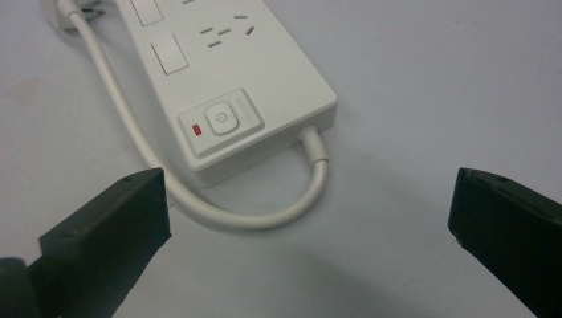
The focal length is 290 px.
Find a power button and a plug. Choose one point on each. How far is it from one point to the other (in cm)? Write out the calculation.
Power button: pixel (219, 114), depth ≈ 14.6 cm
Plug: pixel (55, 16), depth ≈ 19.4 cm
Offset across the image ≈ 14.2 cm
Depth offset = 19.4 − 14.6 = 4.8 cm
Total distance = √(offset across the image² + depth offset²) = √(14.2² + 4.8²) = 15.0 cm
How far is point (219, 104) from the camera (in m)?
0.148
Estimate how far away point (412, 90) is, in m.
0.184
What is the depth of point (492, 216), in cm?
7.4
